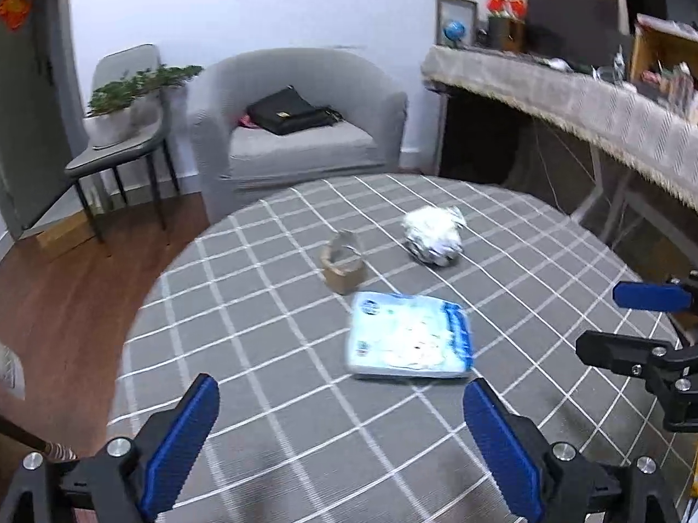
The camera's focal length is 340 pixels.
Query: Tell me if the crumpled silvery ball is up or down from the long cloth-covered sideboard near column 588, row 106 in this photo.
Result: Down
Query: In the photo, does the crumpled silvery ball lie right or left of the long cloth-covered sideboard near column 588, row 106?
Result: Left
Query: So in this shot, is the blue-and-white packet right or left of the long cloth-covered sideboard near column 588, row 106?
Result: Left
